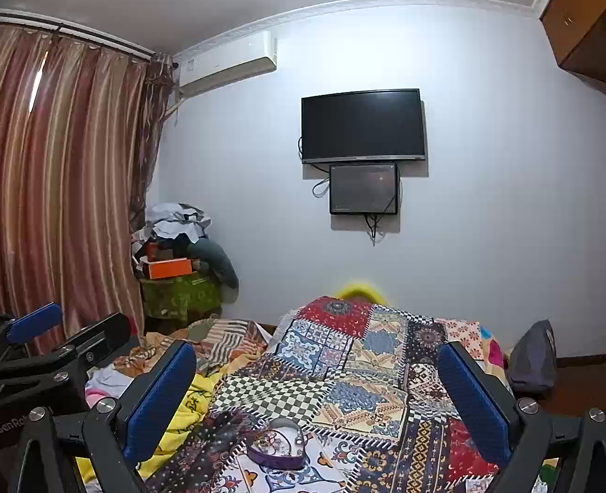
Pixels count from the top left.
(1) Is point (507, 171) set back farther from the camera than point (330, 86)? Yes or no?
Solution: No.
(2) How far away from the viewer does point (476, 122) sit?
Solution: It's roughly 4.4 feet from the lens.
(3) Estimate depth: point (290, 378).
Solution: Approximately 2.4 feet.
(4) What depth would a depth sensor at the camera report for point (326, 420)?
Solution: Somewhere near 1.5 feet.
